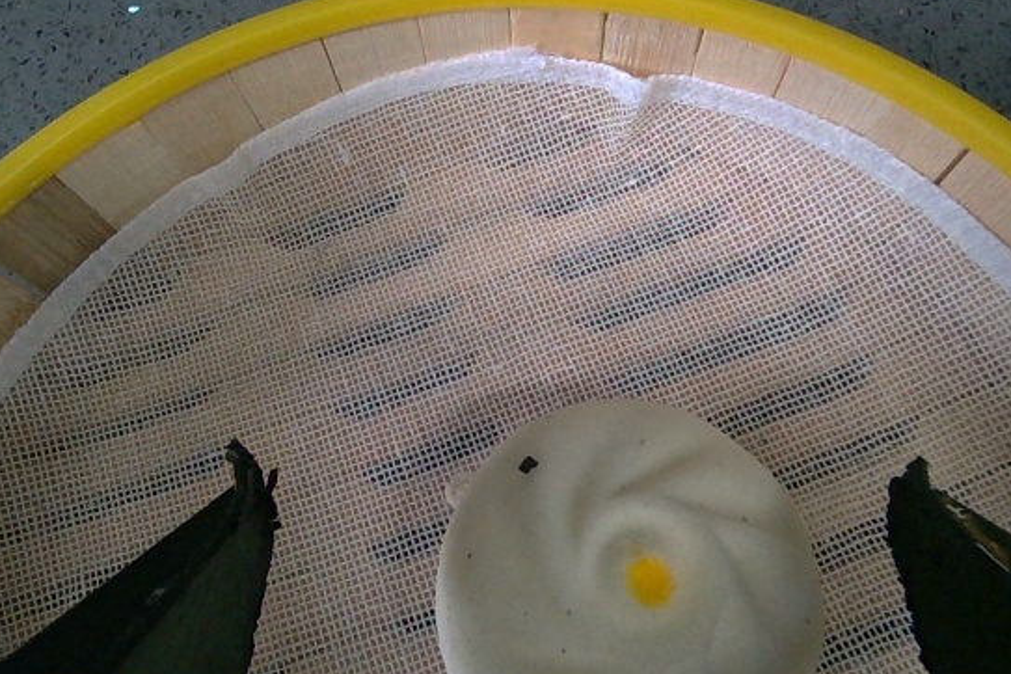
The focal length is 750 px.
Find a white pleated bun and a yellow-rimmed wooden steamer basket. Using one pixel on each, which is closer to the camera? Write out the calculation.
White pleated bun: pixel (630, 615), depth: about 9.0 cm
Yellow-rimmed wooden steamer basket: pixel (155, 95), depth: about 12.2 cm
Depths: 9.0 < 12.2
Closer: white pleated bun
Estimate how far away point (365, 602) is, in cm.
12.3
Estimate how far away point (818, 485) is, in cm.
12.6
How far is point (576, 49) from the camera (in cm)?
13.5
